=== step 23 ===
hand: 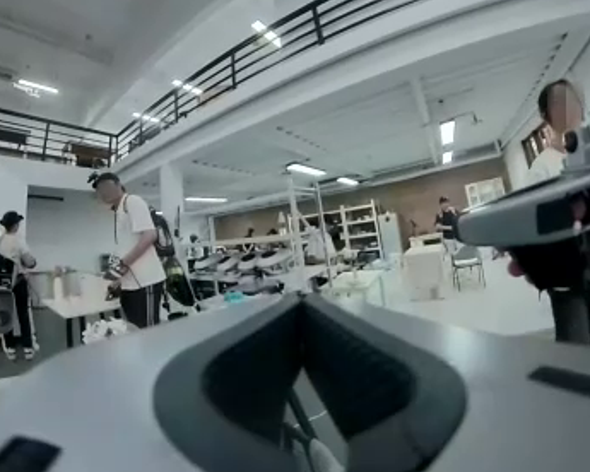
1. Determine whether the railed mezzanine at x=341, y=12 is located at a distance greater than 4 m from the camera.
no
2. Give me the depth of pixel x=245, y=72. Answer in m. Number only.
2.85
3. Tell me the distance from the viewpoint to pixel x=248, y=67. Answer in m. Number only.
2.78
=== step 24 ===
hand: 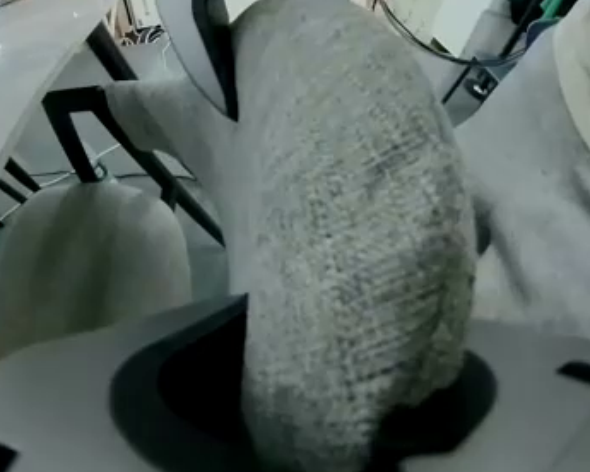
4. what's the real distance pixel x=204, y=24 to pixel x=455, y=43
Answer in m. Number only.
2.54
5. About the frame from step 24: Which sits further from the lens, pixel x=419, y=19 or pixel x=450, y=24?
pixel x=419, y=19
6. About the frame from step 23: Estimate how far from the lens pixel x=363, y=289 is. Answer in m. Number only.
2.88
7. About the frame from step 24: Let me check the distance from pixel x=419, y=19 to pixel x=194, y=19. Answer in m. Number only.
2.98
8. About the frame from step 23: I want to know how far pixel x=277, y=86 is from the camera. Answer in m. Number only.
2.24
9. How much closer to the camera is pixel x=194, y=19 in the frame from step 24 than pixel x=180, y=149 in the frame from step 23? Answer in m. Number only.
3.12
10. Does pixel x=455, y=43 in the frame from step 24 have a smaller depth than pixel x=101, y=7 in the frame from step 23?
yes
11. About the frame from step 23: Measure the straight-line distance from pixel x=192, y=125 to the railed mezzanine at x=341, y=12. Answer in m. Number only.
2.24
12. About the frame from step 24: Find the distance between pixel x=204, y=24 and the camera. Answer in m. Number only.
0.11
